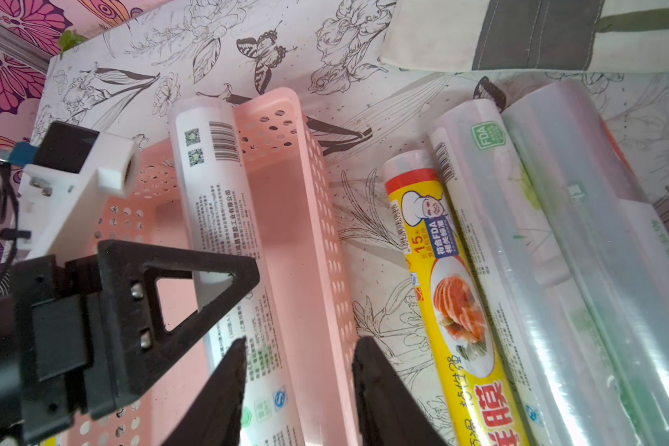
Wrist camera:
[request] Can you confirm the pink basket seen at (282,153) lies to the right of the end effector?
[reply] no
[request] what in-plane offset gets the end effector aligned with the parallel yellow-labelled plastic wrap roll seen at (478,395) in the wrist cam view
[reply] 10.6cm to the right; 8.6cm down
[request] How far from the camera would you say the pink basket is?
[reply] 28.8cm
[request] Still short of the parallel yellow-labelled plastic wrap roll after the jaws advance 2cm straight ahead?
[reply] yes
